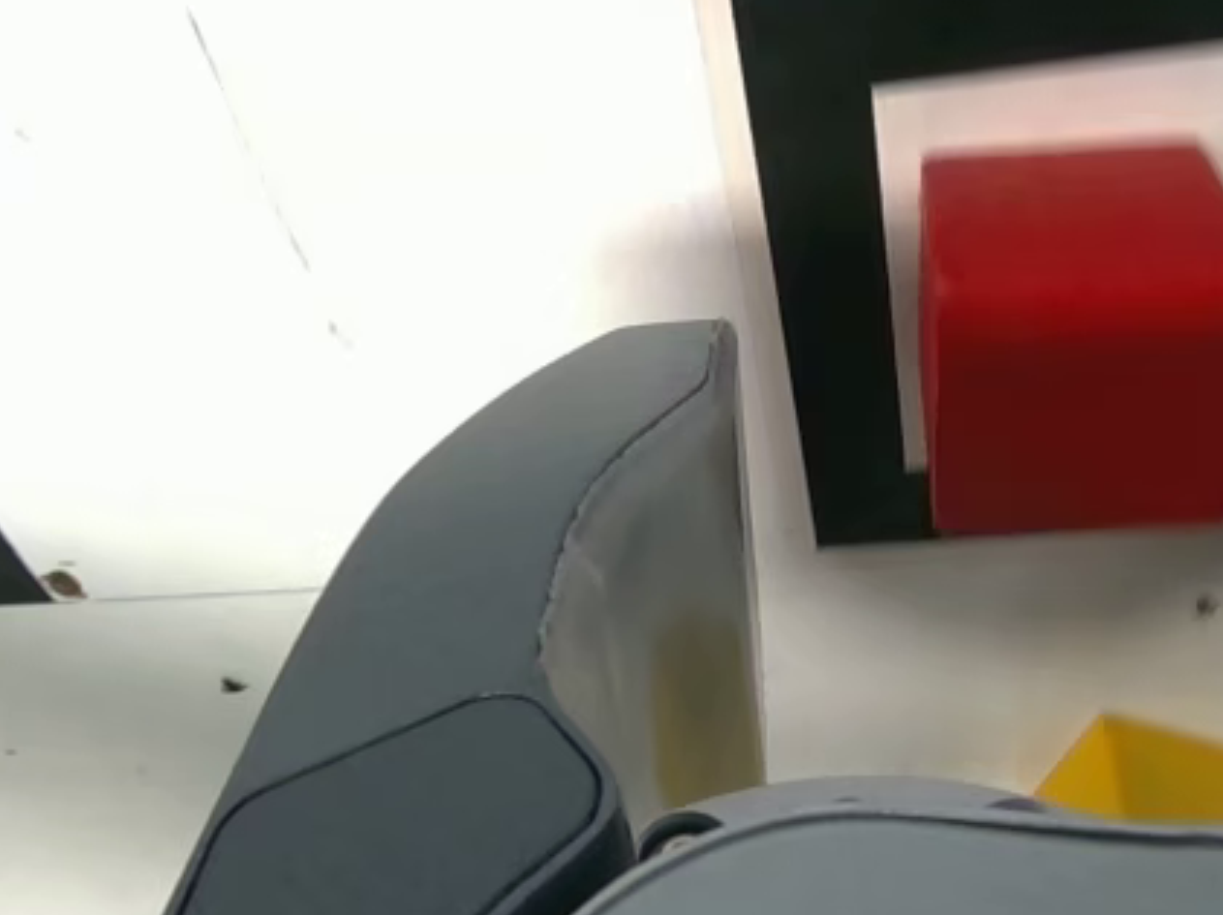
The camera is 16.1 cm above the table.
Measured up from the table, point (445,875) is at 12.6 cm.
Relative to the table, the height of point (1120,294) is 4.0 cm.
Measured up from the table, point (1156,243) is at 3.1 cm.
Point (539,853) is 12.4 cm above the table.
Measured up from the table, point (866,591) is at 0.0 cm.
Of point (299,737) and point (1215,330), point (1215,330) is lower.
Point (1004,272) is 3.6 cm above the table.
